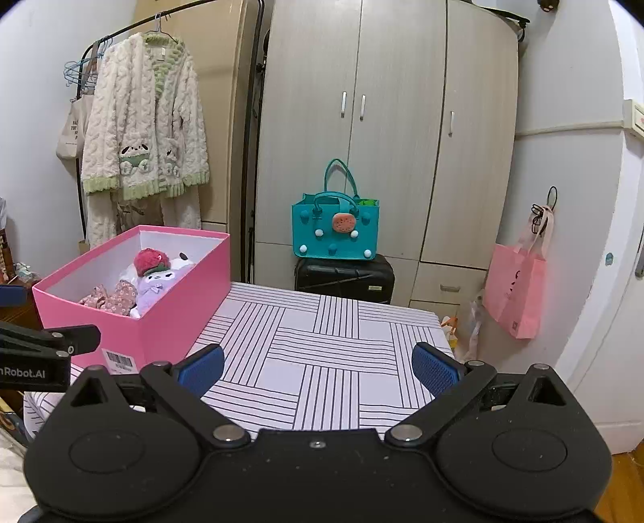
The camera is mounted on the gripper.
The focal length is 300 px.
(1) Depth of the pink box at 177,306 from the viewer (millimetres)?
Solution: It's 325 millimetres away.
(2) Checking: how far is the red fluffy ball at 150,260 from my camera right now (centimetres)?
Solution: Approximately 40.0 centimetres.
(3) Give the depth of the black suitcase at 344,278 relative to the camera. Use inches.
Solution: That's 40.0 inches.
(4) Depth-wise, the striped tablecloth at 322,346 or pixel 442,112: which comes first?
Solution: The striped tablecloth at 322,346 is closer.
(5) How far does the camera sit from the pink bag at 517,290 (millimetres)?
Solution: It's about 815 millimetres away.
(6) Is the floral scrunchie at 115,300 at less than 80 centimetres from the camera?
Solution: Yes.
